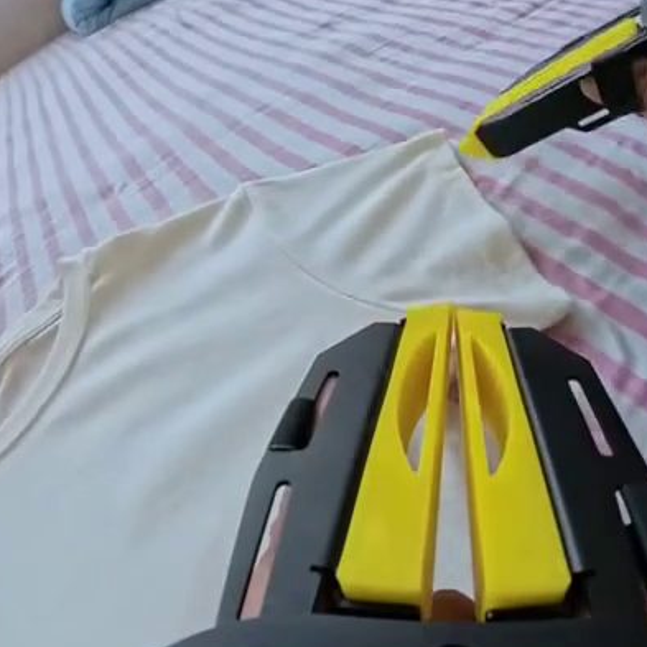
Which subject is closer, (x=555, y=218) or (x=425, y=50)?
(x=555, y=218)

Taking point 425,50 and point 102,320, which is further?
point 425,50

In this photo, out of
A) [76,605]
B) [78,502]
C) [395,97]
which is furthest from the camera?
[395,97]

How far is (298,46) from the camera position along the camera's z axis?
0.625 m

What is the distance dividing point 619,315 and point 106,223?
485mm

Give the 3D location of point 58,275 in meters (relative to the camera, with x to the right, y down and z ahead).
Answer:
(-0.262, -0.044, 0.428)

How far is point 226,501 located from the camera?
25.7cm

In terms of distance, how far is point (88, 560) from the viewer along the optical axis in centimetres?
26.0

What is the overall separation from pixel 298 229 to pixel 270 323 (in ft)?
0.283

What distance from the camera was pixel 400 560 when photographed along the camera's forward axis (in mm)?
65

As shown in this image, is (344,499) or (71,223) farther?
(71,223)

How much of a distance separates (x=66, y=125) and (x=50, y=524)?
2.162 ft

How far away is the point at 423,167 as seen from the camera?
366 millimetres

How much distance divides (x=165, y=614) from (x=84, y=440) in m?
0.138

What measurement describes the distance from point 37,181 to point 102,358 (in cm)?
41.1

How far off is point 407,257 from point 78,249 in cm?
35.0

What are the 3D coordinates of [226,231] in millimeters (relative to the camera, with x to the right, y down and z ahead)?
(-84, -76, 392)

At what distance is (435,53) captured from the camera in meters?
0.509

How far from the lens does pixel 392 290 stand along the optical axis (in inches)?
11.80

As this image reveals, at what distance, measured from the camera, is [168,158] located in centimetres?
51.4

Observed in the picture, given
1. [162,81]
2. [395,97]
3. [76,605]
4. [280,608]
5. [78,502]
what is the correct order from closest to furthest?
[280,608]
[76,605]
[78,502]
[395,97]
[162,81]

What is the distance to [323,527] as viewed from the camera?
7.2cm

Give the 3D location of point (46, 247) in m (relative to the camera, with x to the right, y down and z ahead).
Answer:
(-0.316, -0.080, 0.486)
